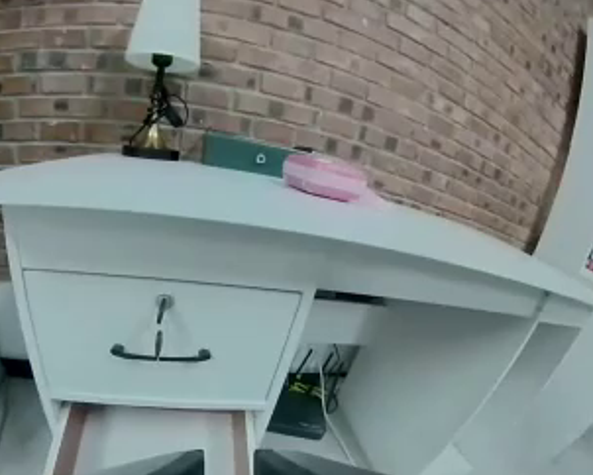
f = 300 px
Operator: For this image, determine the depth of the surface at <313, 368>. Measure in centimeters.
Robot: It's roughly 104.7 centimeters from the lens.
Operator: Depth to the surface at <171, 250>, please. Measure in centimeters.
Robot: I'd estimate 28.2 centimeters.
Operator: What's the camera depth reading for the surface at <352, 44>? Measure in centimeters.
Robot: Close to 87.8 centimeters.
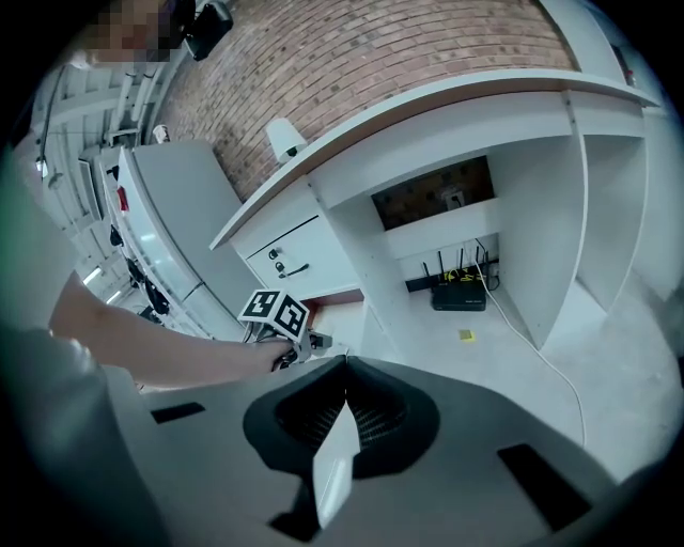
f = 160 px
Operator: For this image, determine the depth of the surface at <463, 331>. Measure in centimeters.
Robot: It's roughly 60.2 centimeters from the lens.
Operator: Depth to the surface at <481, 224>, please. Measure in centimeters.
Robot: I'd estimate 55.8 centimeters.
Operator: What's the camera depth reading for the surface at <412, 309>? Measure in centimeters.
Robot: Close to 83.6 centimeters.
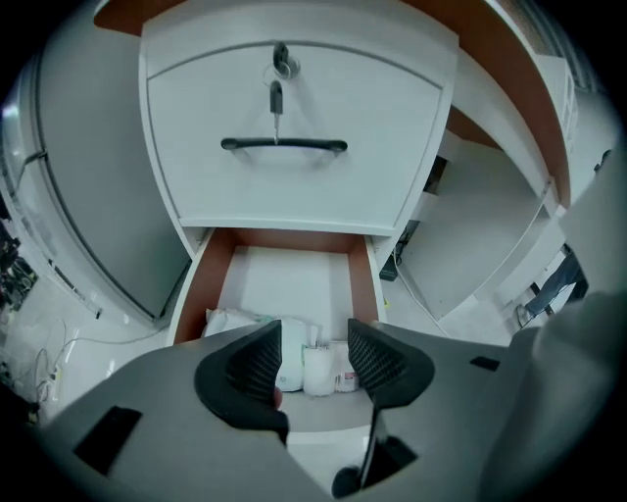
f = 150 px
Operator: For this image, determine the depth of the larger white wipes pack located at <223, 321>. Measure in centimeters.
Robot: It's roughly 21.4 centimeters from the lens.
Operator: Depth to the black bar handle located at <291, 143>, please. Measure in centimeters.
Robot: I'd estimate 11.6 centimeters.
Operator: What's the camera depth reading for the small white packet located at <318, 372>? Measure in centimeters.
Robot: Close to 19.2 centimeters.
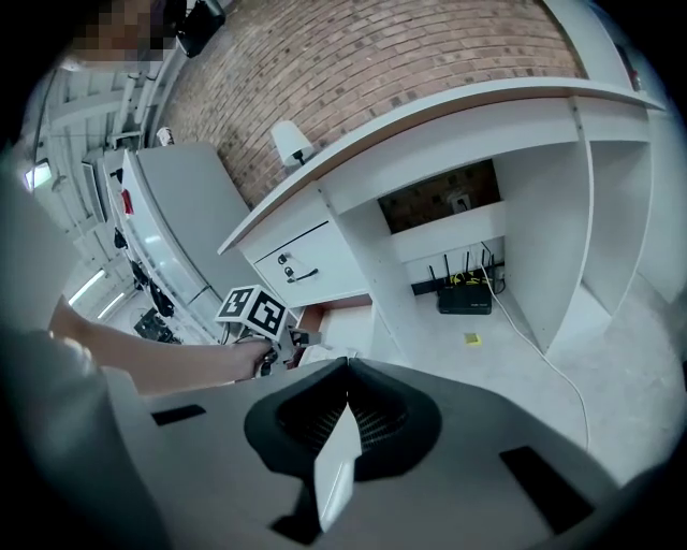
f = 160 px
Operator: For this image, determine the depth of the surface at <346, 181>. Measure in centimeters.
Robot: It's roughly 27.2 centimeters from the lens.
Operator: Depth to the surface at <280, 292>, please. Measure in centimeters.
Robot: I'd estimate 51.9 centimeters.
Operator: What's the camera depth reading for the surface at <350, 274>? Measure in centimeters.
Robot: Close to 38.0 centimeters.
